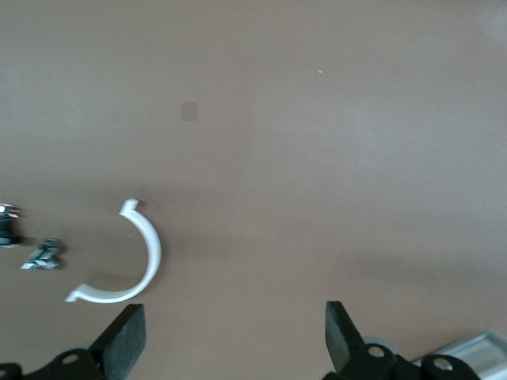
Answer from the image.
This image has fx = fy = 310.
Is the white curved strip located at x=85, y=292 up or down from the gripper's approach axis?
down
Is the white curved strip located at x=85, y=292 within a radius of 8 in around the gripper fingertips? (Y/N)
N
